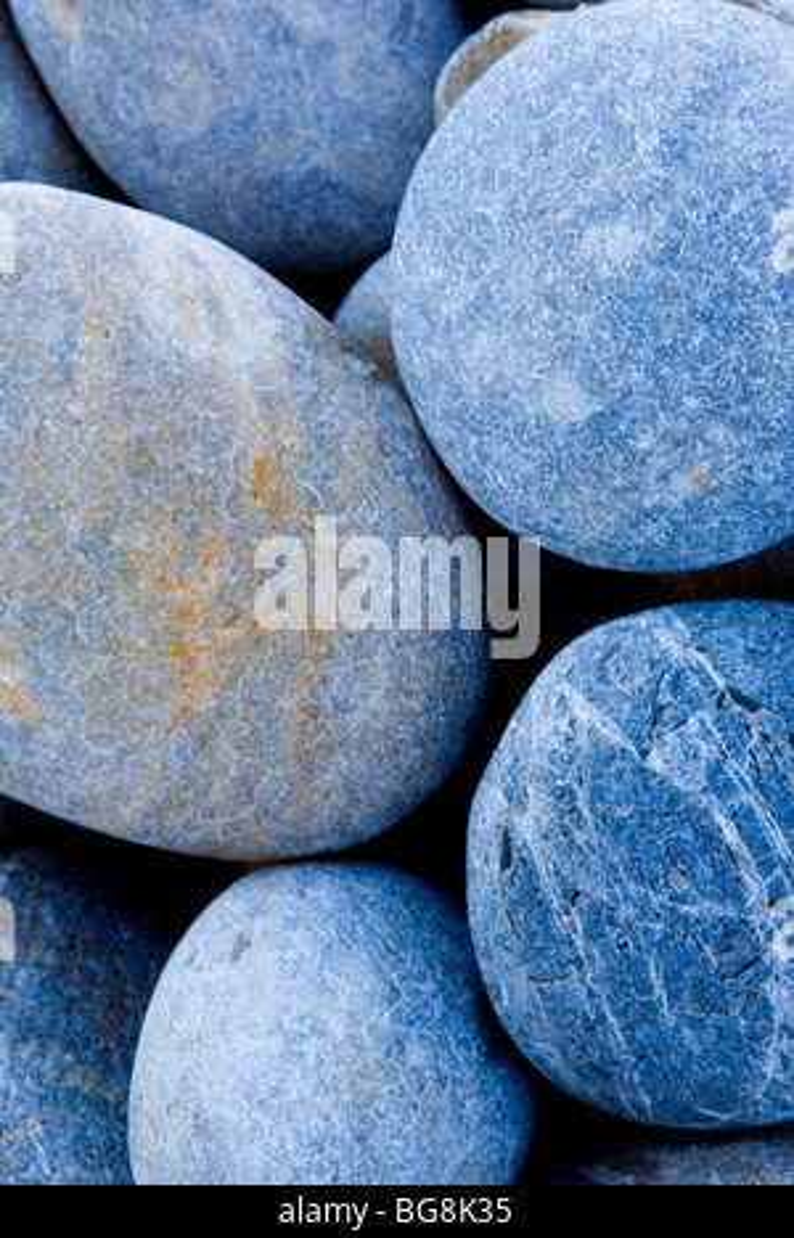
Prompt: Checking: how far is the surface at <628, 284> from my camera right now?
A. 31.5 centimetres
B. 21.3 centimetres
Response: A

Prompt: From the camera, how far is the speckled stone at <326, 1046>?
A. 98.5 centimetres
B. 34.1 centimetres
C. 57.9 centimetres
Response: B

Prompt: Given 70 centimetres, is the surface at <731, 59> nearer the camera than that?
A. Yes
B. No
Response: A

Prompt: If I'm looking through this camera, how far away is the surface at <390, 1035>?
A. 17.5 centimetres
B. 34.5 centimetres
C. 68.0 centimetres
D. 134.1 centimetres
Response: B

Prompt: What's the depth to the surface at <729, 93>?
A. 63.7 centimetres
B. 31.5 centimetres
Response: B

